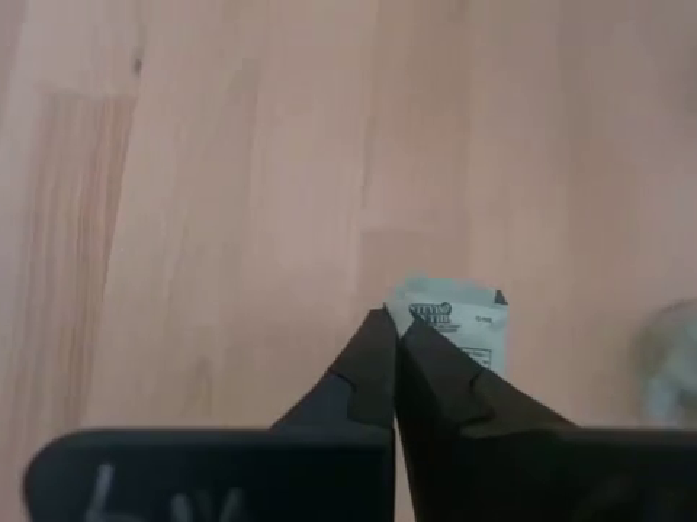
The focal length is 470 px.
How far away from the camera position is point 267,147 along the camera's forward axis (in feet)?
0.621

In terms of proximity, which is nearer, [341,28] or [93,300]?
[93,300]

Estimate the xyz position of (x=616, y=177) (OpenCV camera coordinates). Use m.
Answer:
(0.124, -0.039, 0.220)

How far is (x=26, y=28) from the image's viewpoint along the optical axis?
179mm

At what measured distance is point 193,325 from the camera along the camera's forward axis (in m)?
0.171

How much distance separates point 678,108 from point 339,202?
18.1cm

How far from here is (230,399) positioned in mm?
168

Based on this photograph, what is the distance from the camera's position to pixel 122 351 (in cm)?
16.4

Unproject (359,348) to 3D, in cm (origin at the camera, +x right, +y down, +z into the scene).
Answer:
(0.2, 1.6, 8.4)

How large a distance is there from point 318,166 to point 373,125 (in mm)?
31

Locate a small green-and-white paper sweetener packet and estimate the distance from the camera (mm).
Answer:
(453,325), 116 mm

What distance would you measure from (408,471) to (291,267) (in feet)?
0.363

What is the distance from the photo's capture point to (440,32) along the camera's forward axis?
21.6 cm

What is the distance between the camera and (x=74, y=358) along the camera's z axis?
0.161m

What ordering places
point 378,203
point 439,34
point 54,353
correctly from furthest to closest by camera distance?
point 439,34, point 378,203, point 54,353

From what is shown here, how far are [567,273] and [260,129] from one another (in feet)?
0.470

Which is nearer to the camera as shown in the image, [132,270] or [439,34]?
[132,270]

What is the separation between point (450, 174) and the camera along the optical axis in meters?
0.203
